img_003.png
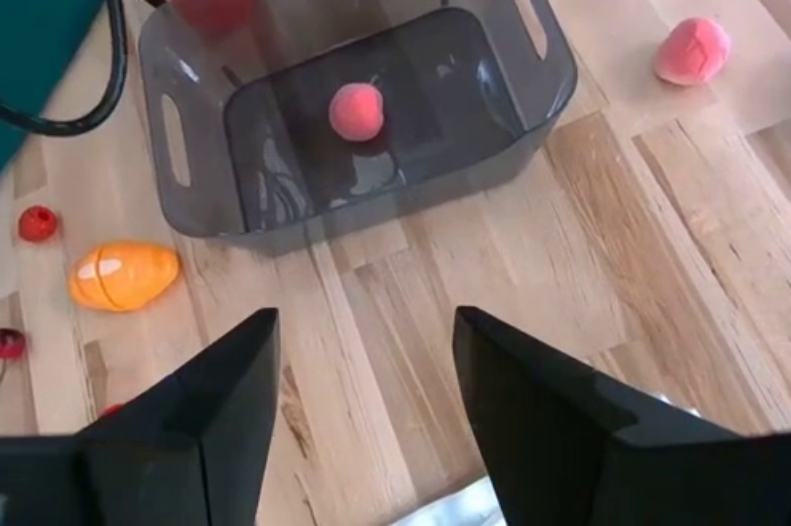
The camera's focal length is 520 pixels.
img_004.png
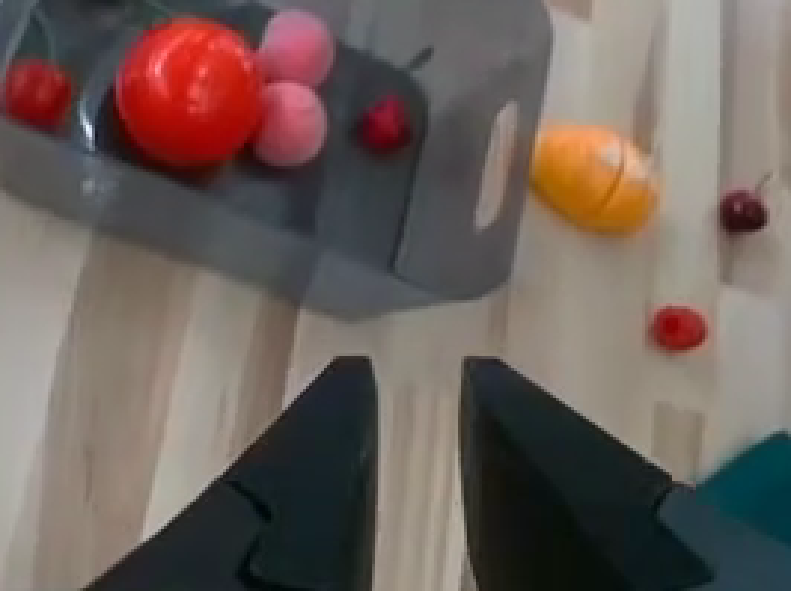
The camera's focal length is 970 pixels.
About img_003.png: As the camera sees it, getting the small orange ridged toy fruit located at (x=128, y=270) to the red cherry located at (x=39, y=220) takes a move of 7.7cm to the left, 3.1cm up and 4.2cm forward.
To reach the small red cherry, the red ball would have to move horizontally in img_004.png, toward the right.
